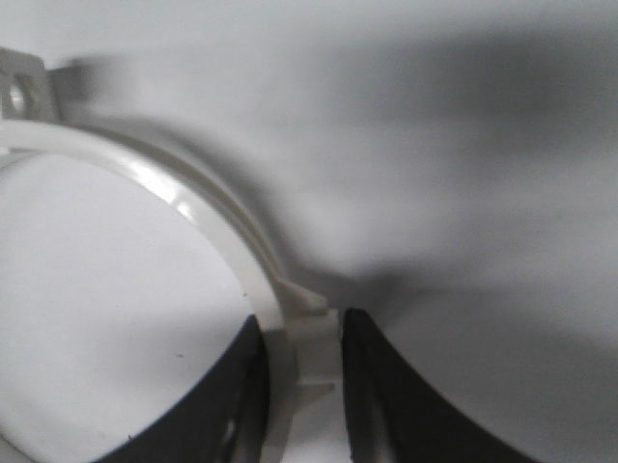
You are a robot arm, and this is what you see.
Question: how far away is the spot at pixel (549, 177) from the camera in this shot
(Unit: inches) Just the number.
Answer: 4.5

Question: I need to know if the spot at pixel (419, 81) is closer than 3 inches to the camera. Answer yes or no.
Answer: no

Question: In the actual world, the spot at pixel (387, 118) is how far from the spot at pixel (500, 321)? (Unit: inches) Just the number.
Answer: 2.3

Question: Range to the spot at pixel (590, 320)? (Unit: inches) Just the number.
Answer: 4.7

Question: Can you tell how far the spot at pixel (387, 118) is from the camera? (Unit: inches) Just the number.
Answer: 4.5

